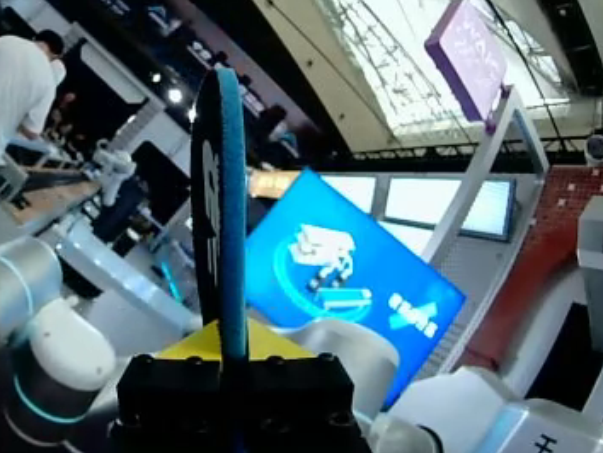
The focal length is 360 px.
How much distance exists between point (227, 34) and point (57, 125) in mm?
3376

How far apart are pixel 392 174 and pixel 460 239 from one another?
5.090 feet

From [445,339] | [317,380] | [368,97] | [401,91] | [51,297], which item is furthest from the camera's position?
[368,97]

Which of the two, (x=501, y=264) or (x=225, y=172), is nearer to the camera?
(x=225, y=172)

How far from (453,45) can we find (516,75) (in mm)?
2476

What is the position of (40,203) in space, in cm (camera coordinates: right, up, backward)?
(-223.0, 14.0, -251.1)

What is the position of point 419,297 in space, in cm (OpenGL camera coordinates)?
(57.1, -34.4, -164.5)

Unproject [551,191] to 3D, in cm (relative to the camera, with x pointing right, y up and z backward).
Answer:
(204.6, 20.0, -240.7)

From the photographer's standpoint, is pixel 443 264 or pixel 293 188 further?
pixel 443 264

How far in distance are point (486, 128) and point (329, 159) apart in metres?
4.67

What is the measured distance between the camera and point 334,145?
673.9 cm

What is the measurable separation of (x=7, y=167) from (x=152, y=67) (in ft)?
14.35

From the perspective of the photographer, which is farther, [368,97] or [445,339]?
[368,97]

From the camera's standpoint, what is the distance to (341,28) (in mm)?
4827

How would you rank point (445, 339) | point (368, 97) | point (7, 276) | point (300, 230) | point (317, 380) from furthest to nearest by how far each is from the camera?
point (368, 97), point (445, 339), point (300, 230), point (7, 276), point (317, 380)

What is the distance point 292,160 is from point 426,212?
141.58 inches

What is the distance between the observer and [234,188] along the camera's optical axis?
86 millimetres

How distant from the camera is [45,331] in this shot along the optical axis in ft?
0.94

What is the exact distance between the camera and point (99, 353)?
31.1 cm

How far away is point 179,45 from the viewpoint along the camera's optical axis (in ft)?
17.45

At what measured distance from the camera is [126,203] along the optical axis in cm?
312.9

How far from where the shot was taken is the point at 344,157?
670.9 cm

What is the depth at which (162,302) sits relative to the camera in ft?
7.73
